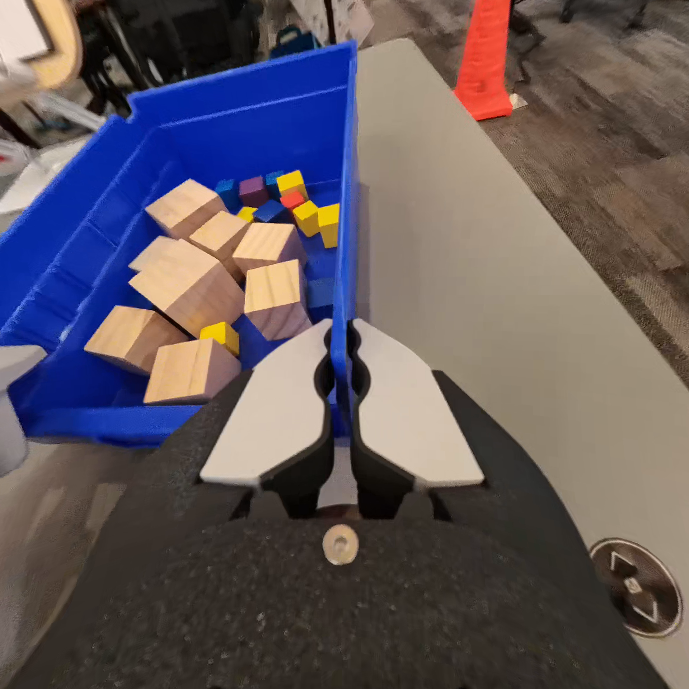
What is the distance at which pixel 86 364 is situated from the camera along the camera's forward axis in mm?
204

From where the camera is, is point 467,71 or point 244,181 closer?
point 244,181

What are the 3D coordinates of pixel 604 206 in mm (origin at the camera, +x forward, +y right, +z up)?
(1071, 964, 510)

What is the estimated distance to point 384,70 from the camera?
0.42 metres

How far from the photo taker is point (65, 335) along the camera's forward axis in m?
0.19

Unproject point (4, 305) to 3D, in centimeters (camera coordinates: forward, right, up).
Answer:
(16.9, -19.8, 2.3)

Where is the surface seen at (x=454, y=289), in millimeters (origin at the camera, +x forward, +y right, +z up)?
(223, 84, 43)

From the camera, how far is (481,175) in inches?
10.90

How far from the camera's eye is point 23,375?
0.17 metres

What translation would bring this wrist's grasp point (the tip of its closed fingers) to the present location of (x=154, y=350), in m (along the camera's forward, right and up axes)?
(0.063, -0.135, -0.014)

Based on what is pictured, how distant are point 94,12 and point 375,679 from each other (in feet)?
9.28

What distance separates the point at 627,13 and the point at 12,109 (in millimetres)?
5029

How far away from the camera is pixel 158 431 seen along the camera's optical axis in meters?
0.14

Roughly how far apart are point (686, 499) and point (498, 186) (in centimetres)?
25.4

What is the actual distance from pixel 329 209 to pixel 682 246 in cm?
132.3

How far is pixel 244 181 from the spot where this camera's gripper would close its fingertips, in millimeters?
237

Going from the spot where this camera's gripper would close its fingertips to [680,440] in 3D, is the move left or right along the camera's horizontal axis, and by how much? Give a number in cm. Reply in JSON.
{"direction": "right", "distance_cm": 17.7}

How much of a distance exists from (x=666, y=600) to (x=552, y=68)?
93.80 inches

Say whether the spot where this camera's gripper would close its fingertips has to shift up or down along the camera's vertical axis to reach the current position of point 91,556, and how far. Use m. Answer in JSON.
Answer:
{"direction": "down", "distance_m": 0.047}

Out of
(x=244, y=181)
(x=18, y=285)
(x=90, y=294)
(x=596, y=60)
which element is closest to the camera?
(x=18, y=285)

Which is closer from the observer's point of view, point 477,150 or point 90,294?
point 90,294

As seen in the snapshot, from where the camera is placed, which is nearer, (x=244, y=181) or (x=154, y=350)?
(x=154, y=350)

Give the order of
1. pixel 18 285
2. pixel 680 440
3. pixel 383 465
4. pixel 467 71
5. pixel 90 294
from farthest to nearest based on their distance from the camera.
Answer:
pixel 467 71, pixel 90 294, pixel 18 285, pixel 680 440, pixel 383 465

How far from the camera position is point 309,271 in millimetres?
251

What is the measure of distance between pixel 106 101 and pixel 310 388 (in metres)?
3.48

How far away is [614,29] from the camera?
1.64 meters

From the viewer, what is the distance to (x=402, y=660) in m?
0.04
